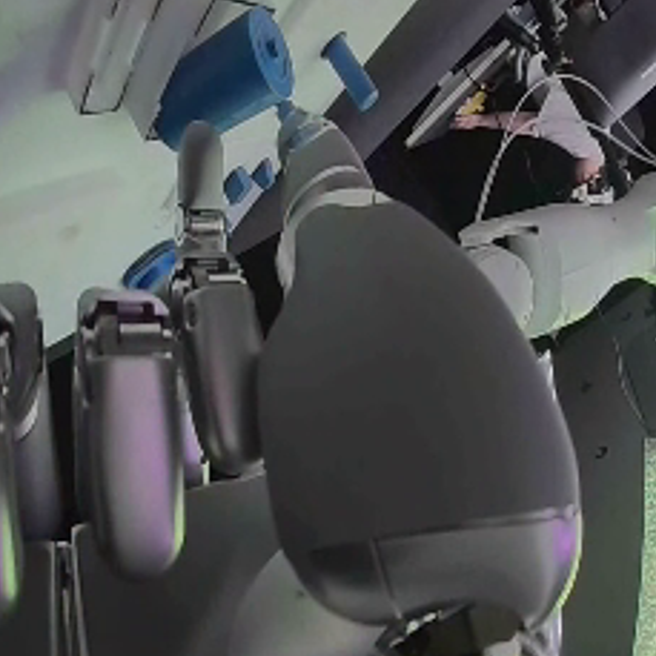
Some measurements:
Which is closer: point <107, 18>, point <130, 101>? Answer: point <107, 18>
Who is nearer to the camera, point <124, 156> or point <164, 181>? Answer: point <124, 156>
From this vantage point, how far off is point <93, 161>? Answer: 0.16 m
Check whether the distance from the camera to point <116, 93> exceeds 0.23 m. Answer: no
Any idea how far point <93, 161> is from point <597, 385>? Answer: 3.06 m
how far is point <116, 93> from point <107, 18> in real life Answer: 0.03 m
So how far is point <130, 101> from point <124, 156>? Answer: 0.05 m
